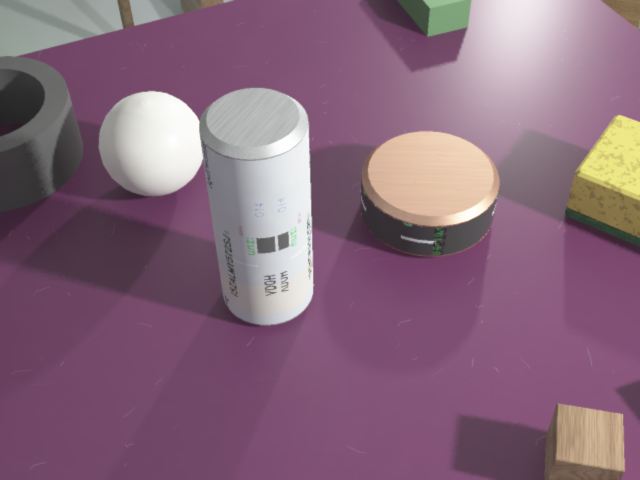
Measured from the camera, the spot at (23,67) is 23.5 in away.
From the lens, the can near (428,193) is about 20.7 in away.
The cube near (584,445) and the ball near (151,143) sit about 11.8 in from each other.
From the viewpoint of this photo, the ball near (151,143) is 20.9 in away.
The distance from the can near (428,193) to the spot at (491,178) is 1.6 in.
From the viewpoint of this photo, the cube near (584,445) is 16.3 in away.
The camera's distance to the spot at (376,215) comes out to 20.9 in.
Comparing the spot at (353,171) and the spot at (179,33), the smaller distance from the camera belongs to the spot at (353,171).
